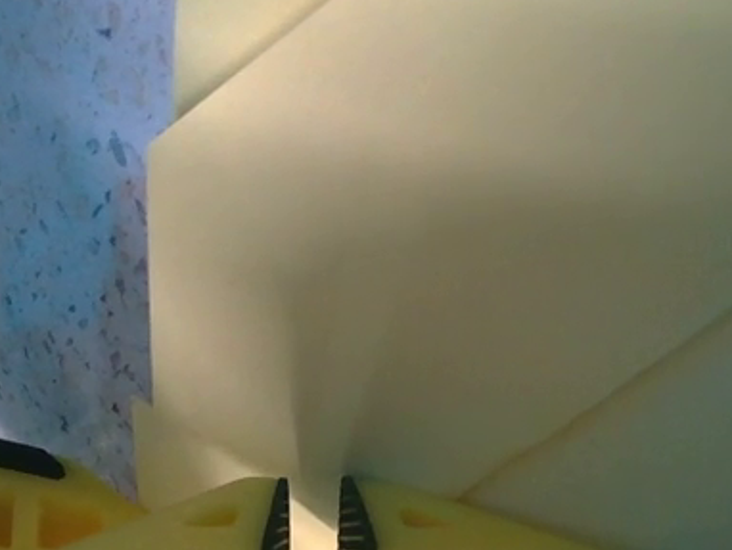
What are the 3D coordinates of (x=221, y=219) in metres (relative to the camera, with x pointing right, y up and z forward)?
(-0.018, 0.007, 0.092)

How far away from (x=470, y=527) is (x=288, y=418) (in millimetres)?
28

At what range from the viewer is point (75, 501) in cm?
11.5

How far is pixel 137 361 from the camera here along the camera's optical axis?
0.381 ft

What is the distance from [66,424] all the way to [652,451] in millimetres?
106

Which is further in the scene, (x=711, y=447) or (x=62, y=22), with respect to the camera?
(x=62, y=22)

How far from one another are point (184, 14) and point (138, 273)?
40 millimetres

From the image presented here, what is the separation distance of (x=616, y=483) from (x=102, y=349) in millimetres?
83

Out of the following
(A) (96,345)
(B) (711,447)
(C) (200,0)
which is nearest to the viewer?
(B) (711,447)

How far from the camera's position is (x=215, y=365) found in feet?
0.33

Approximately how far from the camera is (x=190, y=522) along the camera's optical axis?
3.01 inches

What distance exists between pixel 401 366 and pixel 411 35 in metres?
0.03

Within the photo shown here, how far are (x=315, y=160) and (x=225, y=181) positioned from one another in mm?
15

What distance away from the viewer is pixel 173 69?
0.09 meters

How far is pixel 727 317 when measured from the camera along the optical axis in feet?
0.20

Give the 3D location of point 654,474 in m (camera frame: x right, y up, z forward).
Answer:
(0.025, -0.017, 0.069)

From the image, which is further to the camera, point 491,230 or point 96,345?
point 96,345

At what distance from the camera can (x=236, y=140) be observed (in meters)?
0.09

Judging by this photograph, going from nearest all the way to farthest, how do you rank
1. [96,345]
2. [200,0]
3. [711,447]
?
[711,447] < [200,0] < [96,345]

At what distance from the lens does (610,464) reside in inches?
2.80

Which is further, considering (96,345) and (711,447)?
(96,345)

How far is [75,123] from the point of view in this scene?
0.353 feet

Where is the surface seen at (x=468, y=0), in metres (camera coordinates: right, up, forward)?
(0.009, 0.024, 0.064)
